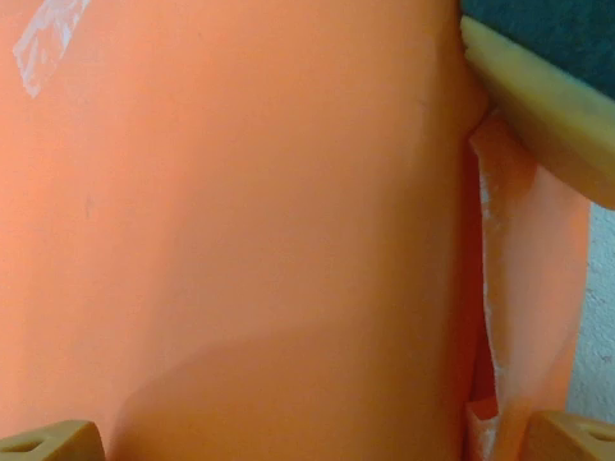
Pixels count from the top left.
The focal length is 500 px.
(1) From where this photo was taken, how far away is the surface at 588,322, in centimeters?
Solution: 11
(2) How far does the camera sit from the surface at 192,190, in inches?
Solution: 4
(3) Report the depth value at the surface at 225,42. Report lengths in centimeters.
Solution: 9
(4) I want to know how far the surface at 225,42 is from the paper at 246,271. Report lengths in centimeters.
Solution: 4
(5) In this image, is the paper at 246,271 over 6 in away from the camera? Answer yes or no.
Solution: No.
